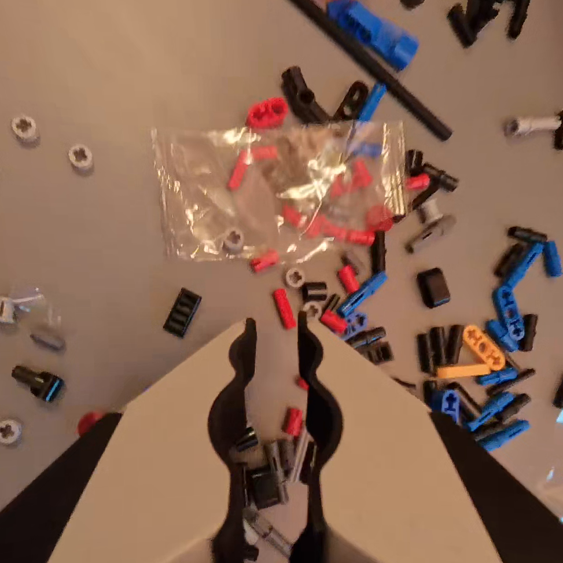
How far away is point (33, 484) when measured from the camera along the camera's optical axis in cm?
7.2

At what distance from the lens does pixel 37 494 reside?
0.070 metres

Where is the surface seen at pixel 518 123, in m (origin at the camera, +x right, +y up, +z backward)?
(0.097, 0.061, -0.209)

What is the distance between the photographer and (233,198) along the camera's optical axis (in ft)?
0.585

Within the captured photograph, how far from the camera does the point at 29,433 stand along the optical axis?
5.91 inches

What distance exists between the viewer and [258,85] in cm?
19.3

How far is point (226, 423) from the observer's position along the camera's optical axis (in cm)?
9.6

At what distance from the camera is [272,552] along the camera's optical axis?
160mm

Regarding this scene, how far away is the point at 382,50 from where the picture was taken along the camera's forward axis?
0.204 meters

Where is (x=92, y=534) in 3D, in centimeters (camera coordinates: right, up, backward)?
(-2.8, -3.8, -6.3)

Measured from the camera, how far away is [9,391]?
15.1 cm

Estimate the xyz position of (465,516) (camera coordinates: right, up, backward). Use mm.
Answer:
(29, -37, -68)
